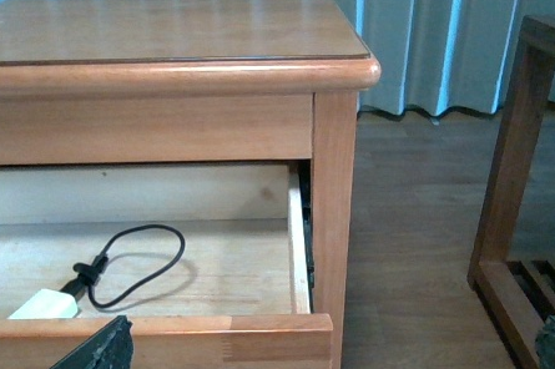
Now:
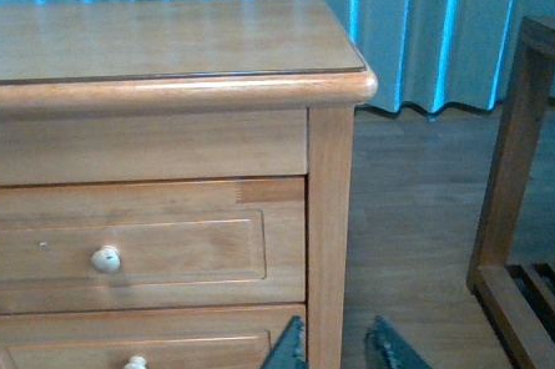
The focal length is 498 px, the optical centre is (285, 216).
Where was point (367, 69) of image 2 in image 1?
[371, 56]
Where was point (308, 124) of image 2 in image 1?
[314, 109]
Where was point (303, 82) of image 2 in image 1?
[309, 68]
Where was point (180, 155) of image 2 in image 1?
[190, 137]
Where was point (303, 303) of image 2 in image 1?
hidden
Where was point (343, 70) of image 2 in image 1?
[348, 57]
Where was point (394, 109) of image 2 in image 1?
[398, 111]
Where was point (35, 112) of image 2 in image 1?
[52, 93]
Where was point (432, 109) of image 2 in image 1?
[435, 112]
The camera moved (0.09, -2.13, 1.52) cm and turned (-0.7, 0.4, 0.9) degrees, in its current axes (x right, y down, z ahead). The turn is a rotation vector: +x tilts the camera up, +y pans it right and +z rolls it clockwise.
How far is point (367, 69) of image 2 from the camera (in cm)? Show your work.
In image 1: (371, 56)
Lens distortion: small
Without the rotation = (371, 56) rotated by (0.7, -0.4, -0.9) degrees = (365, 48)
Disparity in y = 48 - 69 = -21 px
Pixels from centre = 48 - 216 = -168 px
Depth = (focal length × move down - pixels from centre × move ahead) / disparity = (498 × (-2.13) - (-168) × 1.52) / (-21) = (-1060.74 - (-255.36)) / (-21) = -805.38 / (-21) = 38.4 cm
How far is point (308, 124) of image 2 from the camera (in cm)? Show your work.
In image 1: (314, 109)
Lens distortion: small
Without the rotation = (314, 109) rotated by (0.7, -0.4, -0.9) degrees = (309, 102)
Disparity in y = 102 - 124 = -22 px
Pixels from centre = 102 - 216 = -114 px
Depth = (focal length × move down - pixels from centre × move ahead) / disparity = (498 × (-2.13) - (-114) × 1.52) / (-22) = (-1060.74 - (-173.28)) / (-22) = -887.46 / (-22) = 40.3 cm
